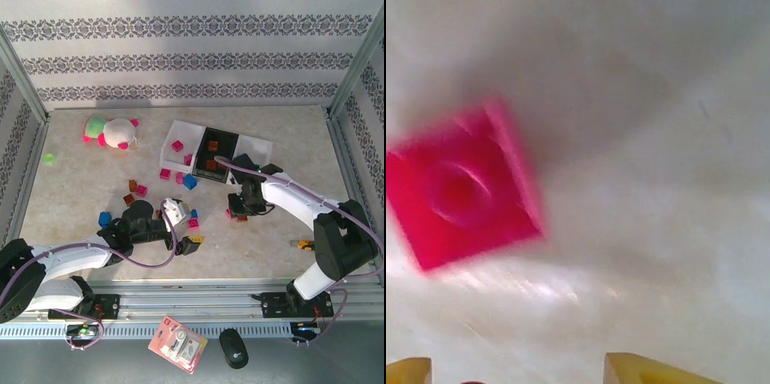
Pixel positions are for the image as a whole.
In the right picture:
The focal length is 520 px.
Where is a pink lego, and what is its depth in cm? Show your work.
Pixel: (457, 199)
Edge pixels: (433, 126), (485, 253)
Span in the image = sqrt((485 - 433)^2 + (253 - 126)^2) = 137 px
Real span: about 3.1 cm
Distance = focal length * real span / span in the image = 520 * 3.1 / 137 = 11.8 cm
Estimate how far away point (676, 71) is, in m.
0.122
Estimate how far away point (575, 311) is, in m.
0.145
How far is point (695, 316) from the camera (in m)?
0.142
